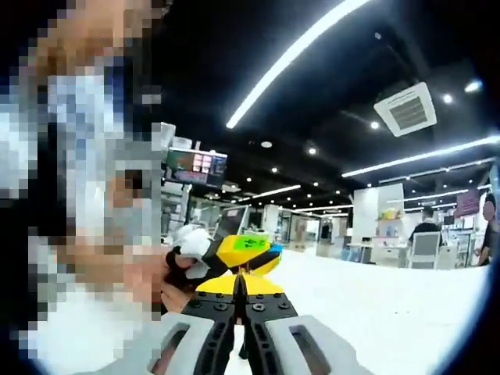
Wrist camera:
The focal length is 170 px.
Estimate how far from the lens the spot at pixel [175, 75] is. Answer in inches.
80.7 inches

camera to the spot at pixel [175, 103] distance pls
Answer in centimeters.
273.1 centimeters

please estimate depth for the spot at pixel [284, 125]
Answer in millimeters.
3011 millimeters

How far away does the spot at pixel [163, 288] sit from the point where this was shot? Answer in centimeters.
16.7 centimeters

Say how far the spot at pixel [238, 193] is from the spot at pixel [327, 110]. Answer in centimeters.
396.1 centimeters

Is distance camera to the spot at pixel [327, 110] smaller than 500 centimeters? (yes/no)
Yes

